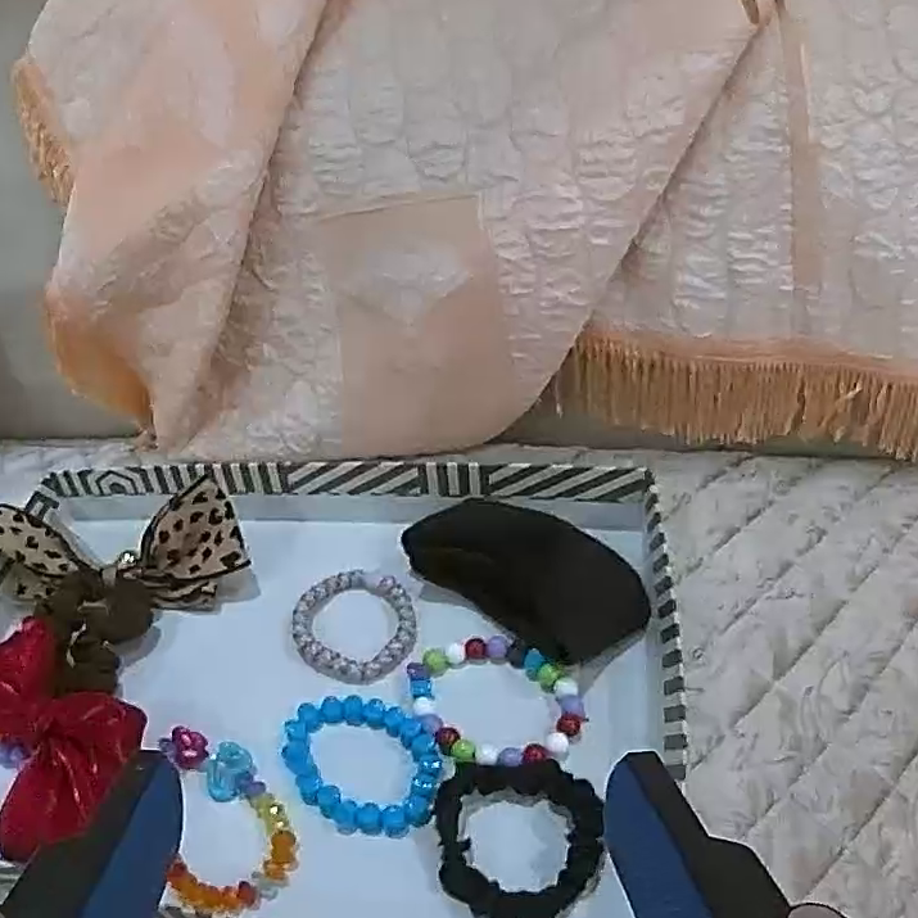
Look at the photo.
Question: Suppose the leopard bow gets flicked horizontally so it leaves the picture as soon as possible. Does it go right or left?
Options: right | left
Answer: left

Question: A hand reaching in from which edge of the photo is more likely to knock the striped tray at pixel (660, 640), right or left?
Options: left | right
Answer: right

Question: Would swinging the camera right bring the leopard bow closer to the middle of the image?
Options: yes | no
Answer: no

